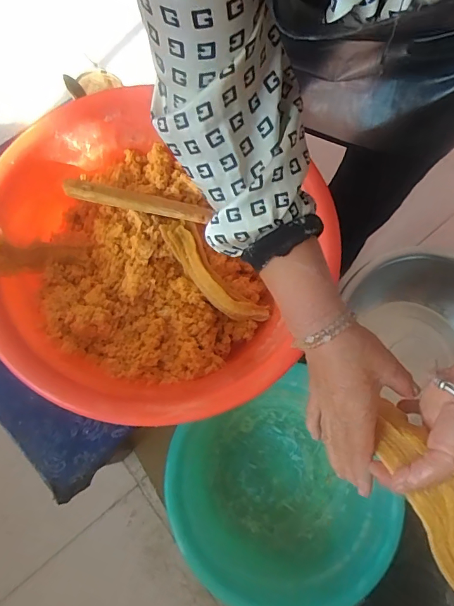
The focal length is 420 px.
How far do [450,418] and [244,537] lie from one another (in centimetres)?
73.6

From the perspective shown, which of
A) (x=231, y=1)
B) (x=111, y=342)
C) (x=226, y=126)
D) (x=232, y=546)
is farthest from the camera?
(x=232, y=546)

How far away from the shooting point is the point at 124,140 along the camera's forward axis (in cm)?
60.1

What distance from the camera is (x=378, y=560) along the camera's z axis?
80.3cm

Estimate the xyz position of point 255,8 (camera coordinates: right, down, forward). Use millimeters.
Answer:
(19, -202, 274)

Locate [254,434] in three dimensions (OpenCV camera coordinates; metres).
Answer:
(0.061, 0.305, 1.027)

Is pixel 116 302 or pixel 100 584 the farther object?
pixel 100 584

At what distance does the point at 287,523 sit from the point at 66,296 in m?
0.734

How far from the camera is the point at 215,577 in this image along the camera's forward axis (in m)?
0.866

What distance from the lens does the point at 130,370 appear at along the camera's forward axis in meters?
0.526

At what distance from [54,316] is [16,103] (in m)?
1.218

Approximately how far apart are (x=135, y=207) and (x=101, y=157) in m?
0.124

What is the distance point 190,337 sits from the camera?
551 millimetres

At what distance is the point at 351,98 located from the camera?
0.596 metres

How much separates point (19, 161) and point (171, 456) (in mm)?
595

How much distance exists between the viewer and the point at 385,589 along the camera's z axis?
81.1 cm

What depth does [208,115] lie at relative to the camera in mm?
310

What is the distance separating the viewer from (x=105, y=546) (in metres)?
0.970

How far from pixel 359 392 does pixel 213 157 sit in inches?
9.34

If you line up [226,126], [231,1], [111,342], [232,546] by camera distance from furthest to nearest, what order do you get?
[232,546] > [111,342] > [226,126] > [231,1]

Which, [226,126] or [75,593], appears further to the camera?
[75,593]

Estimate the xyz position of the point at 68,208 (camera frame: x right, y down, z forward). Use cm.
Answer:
(-23.6, -14.3, 60.4)
